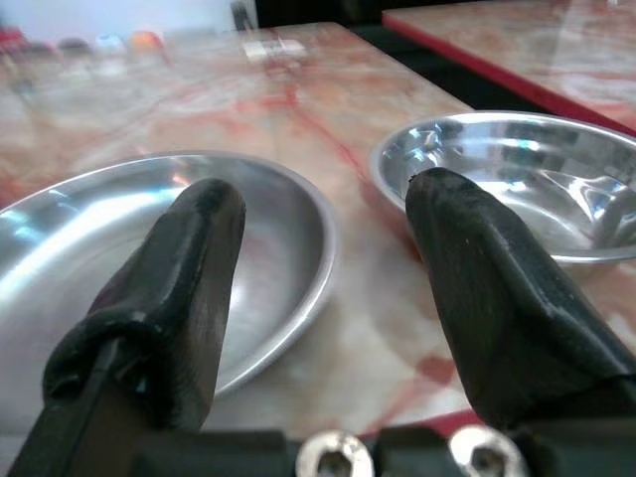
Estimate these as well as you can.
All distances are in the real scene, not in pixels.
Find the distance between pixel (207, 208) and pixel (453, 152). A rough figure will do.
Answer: roughly 0.20 m
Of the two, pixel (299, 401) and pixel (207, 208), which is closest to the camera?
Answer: pixel (207, 208)
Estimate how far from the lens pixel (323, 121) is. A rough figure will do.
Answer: roughly 0.39 m
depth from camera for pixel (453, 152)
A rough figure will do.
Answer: roughly 0.24 m
